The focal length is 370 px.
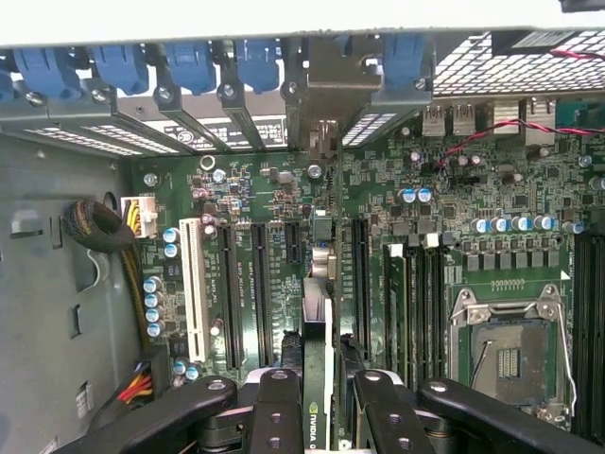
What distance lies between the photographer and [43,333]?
0.15 meters

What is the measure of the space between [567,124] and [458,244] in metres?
0.10

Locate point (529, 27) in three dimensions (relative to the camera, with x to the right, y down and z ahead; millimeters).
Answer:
(49, -44, 80)

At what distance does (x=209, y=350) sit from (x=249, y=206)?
92 mm

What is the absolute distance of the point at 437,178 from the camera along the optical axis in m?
0.23

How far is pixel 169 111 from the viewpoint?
12.0cm

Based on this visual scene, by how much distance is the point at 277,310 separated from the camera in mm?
235

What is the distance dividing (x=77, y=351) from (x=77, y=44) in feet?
0.49

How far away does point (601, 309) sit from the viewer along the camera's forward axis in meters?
0.24

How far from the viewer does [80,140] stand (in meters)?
0.16

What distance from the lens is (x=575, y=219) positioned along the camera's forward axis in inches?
9.23

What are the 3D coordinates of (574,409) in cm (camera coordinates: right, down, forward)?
(18.0, 11.7, 24.3)

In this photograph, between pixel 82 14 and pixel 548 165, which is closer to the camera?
pixel 82 14

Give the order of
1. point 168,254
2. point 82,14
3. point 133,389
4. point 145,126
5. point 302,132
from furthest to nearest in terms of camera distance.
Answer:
point 168,254
point 133,389
point 302,132
point 145,126
point 82,14

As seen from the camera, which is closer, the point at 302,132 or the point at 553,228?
the point at 302,132

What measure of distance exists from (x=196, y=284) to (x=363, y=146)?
13.1 centimetres

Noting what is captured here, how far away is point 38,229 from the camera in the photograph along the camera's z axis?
0.494 feet

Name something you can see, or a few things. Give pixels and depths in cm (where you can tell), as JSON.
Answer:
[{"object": "processor socket", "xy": [510, 356], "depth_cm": 24.0}, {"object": "gpu", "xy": [318, 321]}]
